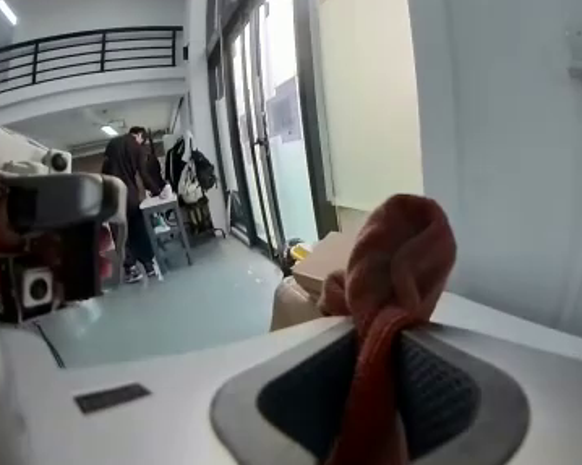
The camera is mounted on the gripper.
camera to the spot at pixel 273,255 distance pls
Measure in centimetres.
About 244.6 cm.
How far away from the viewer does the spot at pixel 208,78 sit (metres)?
About 3.157 m.
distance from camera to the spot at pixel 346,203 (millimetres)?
About 1351 mm.
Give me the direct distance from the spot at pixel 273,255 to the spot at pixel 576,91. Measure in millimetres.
About 2395 mm.
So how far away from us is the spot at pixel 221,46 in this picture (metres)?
About 2.302 m.
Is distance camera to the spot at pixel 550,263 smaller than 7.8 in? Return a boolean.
False
